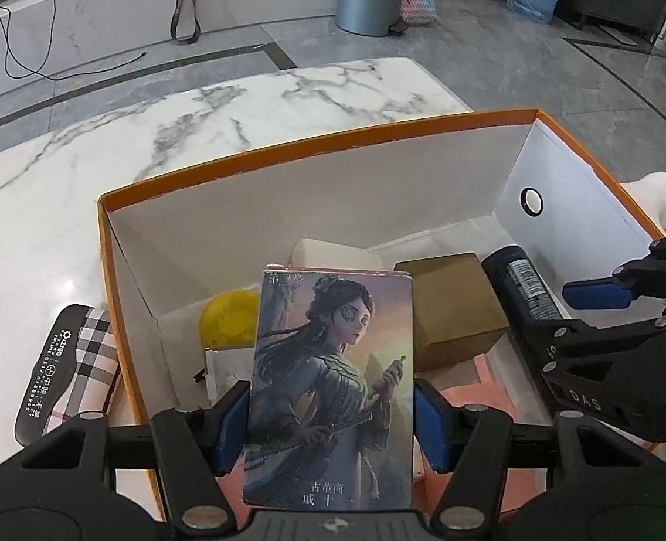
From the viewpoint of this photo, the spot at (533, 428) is 93 mm away.
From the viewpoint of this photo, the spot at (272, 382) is 140 mm away.
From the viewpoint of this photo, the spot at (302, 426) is 134 mm away.
